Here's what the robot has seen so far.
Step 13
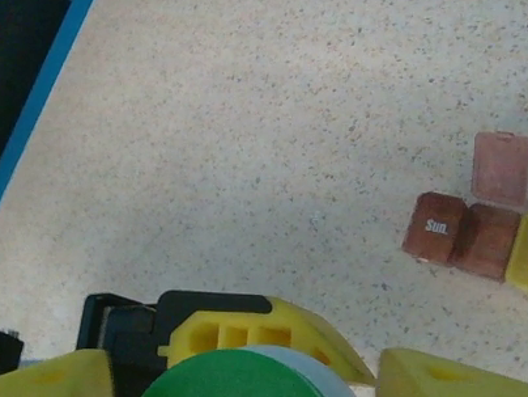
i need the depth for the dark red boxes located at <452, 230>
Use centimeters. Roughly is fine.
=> 29 centimetres
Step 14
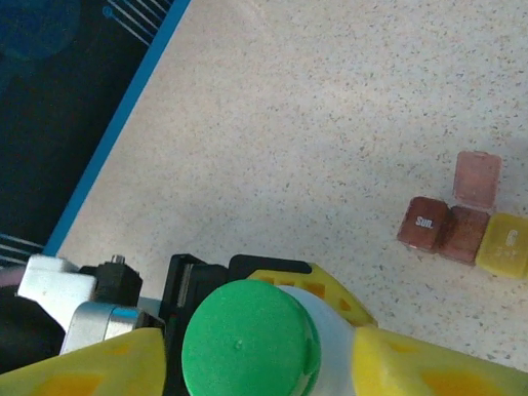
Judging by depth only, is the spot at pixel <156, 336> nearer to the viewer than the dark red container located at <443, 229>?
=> yes
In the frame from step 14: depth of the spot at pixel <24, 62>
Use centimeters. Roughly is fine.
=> 62 centimetres
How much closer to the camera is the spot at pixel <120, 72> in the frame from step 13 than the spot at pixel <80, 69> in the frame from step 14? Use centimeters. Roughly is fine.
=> 11 centimetres
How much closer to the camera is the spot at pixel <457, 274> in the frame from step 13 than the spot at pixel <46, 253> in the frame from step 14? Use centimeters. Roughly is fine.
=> 40 centimetres
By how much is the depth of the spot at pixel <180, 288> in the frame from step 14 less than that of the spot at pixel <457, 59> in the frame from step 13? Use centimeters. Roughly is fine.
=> 14 centimetres
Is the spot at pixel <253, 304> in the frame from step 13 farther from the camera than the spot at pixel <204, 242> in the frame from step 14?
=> no
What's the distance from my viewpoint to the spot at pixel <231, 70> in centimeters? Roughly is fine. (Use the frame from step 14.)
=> 56 centimetres
